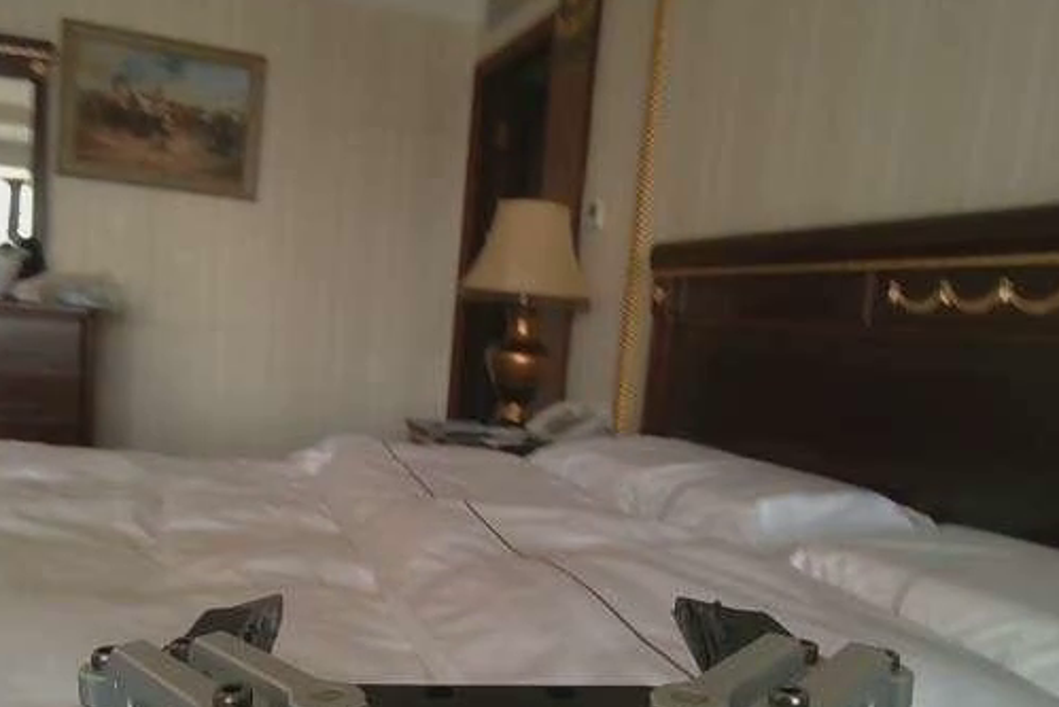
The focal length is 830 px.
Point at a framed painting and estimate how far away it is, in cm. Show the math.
Position in the image: (155, 109)
Edges: (63, 96), (260, 123)
Size in pixels = √((260 − 63)² + (123 − 96)²) = 199 px
Real size ≈ 79.8 cm
Depth = focal length × real size / size in pixels = 830 × 79.8 / 199 = 332.8 cm
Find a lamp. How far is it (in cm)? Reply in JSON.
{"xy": [527, 262], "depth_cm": 257.4}
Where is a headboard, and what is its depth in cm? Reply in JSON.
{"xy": [932, 361], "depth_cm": 149.6}
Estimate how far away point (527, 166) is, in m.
3.887
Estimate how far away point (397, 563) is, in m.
1.029
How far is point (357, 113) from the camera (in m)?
3.766
